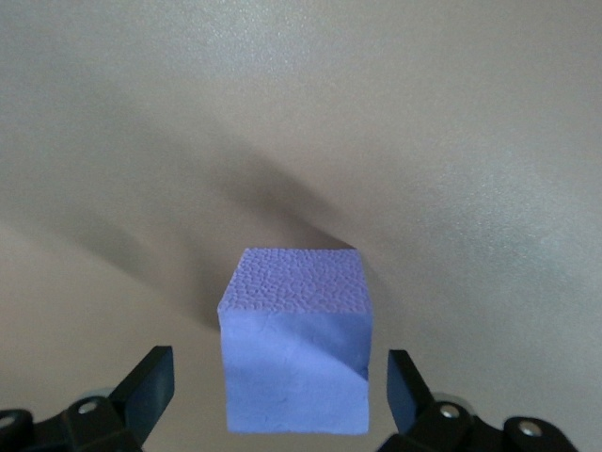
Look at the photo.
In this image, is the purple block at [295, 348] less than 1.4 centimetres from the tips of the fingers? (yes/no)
No.
